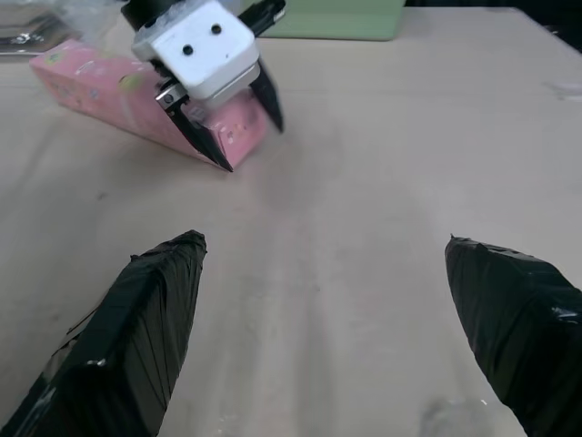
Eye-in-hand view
In this image, which is closer: the pink box seen at (101, 86) or the spot at pixel (304, 233)? Answer in a sentence. Answer: That's the spot at pixel (304, 233).
In this image, which is closer: the spot at pixel (300, 269) or the spot at pixel (510, 359)? Answer in a sentence. Answer: That's the spot at pixel (510, 359).
In this image, which is closer: the spot at pixel (145, 328) or the spot at pixel (265, 233)? Answer in a sentence. Answer: That's the spot at pixel (145, 328).
In this image, which is closer: the spot at pixel (481, 308) or the spot at pixel (338, 212)? Answer in a sentence. Answer: That's the spot at pixel (481, 308).
Judging from the image, how far is the pink box seen at (101, 86) from the spot at pixel (481, 308)? Tell me briefly. Answer: Best guess: 0.367 meters.
What distance separates the spot at pixel (145, 328) from the spot at pixel (300, 269)? Tell me briefly. Answer: Around 0.177 meters, point to point.
